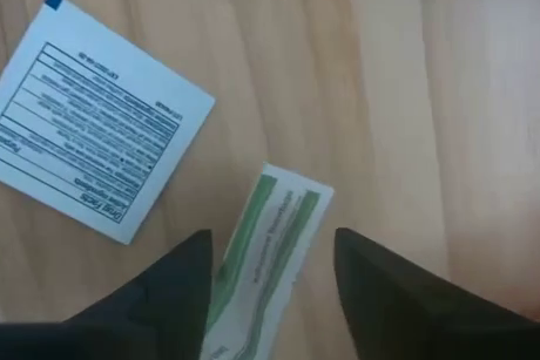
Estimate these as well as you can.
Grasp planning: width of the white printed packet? about 5 cm
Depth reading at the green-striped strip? about 11 cm
